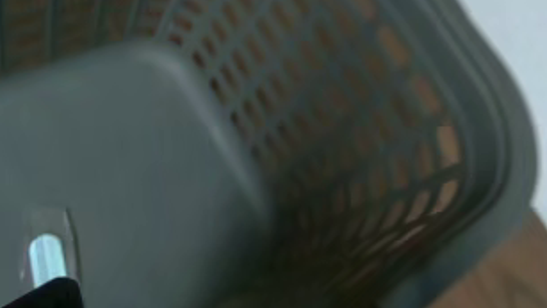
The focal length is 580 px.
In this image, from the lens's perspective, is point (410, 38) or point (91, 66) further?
point (91, 66)

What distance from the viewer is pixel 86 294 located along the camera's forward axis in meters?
0.426

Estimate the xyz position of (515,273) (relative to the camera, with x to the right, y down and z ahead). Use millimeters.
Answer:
(265, 130, 621)

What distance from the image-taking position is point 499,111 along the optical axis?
11.91 inches

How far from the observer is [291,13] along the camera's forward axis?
0.400m

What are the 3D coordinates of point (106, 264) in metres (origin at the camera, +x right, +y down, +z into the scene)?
(-0.119, 0.079, 0.438)

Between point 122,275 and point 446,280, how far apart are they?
266 mm

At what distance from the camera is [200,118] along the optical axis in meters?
0.512

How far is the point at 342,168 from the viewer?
0.422 meters

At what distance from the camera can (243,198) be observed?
498 mm

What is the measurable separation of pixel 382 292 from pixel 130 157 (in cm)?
29.1

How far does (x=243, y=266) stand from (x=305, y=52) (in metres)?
0.180

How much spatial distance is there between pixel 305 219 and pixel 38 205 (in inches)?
7.80

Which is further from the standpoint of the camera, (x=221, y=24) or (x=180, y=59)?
(x=180, y=59)

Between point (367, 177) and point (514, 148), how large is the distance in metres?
0.125

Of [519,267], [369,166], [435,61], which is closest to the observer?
[435,61]

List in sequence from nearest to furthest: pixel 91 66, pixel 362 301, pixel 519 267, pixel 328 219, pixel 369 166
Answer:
pixel 362 301
pixel 369 166
pixel 328 219
pixel 91 66
pixel 519 267

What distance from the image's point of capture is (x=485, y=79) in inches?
12.03

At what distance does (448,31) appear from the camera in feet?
1.019

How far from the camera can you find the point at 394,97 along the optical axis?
35.7 centimetres

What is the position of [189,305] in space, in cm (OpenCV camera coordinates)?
(-6.0, 11.1, 44.7)

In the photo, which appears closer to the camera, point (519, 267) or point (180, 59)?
point (180, 59)

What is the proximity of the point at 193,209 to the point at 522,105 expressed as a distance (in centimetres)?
27.3
